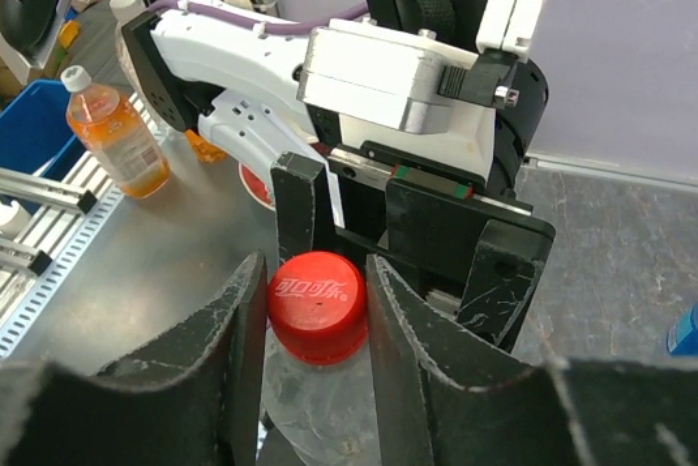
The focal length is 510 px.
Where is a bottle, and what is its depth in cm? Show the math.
Location: (102, 116)
Edges: (66, 69), (155, 188)
Size in the image = √((155 − 66)² + (188 − 69)²) = 149 px
True size ≈ 19.8 cm
Depth = focal length × true size ÷ size in the image = 510 × 19.8 ÷ 149 = 67.8 cm
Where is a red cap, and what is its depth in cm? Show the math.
Location: (317, 302)
Edges: (317, 252), (317, 363)
Size in the image = 363 − 252 = 111 px
True size ≈ 3.1 cm
Depth = focal length × true size ÷ size in the image = 510 × 3.1 ÷ 111 = 14.2 cm
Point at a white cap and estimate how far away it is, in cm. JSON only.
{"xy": [125, 5], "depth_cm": 64.7}
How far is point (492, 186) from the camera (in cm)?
21.0
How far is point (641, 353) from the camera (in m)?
0.515
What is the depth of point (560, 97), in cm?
65.9
